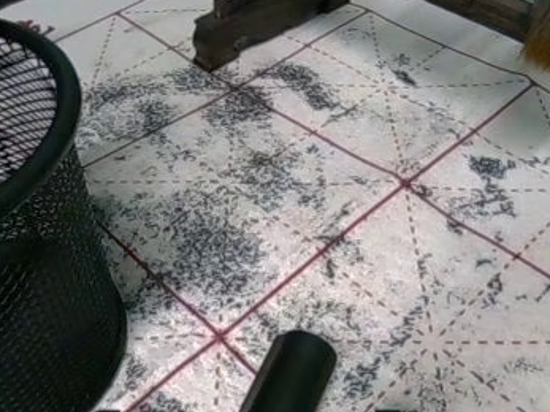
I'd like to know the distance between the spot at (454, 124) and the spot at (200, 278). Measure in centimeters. roughly 13.9 centimeters
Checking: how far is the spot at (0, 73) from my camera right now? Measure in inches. roughly 6.7 inches
